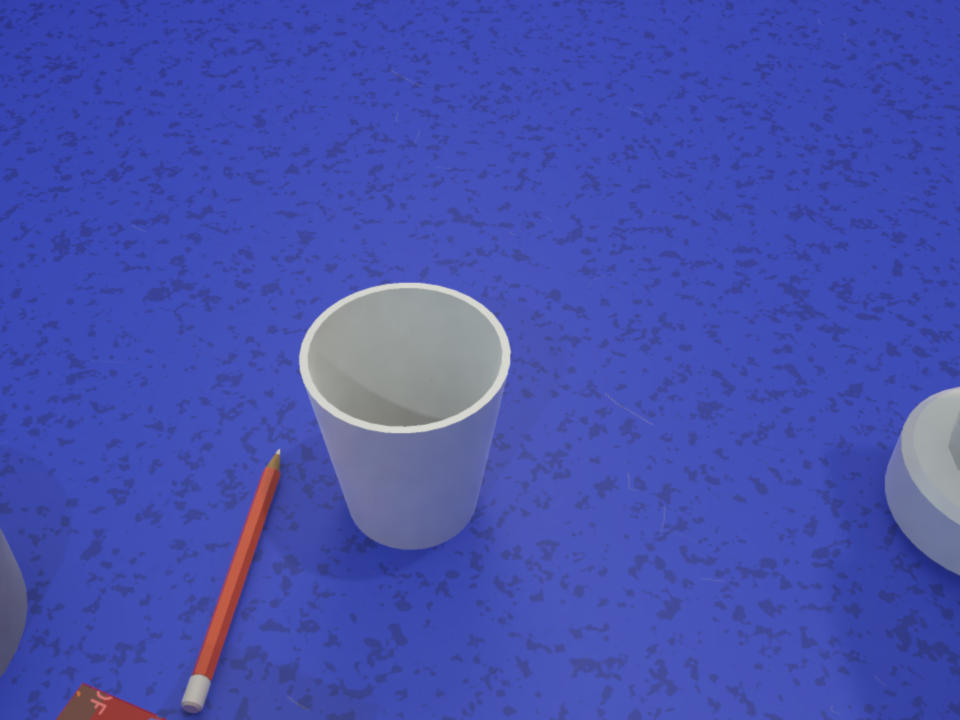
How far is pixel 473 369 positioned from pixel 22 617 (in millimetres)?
201

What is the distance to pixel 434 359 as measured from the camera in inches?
19.30

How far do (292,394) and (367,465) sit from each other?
120mm

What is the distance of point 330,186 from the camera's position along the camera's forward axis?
658mm

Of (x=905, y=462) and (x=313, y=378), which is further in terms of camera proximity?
(x=905, y=462)

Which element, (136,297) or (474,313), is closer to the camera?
(474,313)

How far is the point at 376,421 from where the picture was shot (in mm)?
506

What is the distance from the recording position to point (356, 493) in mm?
464

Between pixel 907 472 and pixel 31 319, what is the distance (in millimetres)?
412

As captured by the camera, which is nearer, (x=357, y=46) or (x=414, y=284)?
(x=414, y=284)

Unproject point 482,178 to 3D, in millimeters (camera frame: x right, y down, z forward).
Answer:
(1, -102, 664)

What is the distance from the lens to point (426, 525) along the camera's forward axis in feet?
1.552

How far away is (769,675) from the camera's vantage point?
44.9 cm

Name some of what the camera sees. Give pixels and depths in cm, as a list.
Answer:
- cup (406,383): 50.0 cm

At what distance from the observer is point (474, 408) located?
425 millimetres

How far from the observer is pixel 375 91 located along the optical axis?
724mm

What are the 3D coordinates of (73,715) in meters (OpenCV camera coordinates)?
(-0.121, 0.106, 0.352)

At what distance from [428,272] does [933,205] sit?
0.282 metres
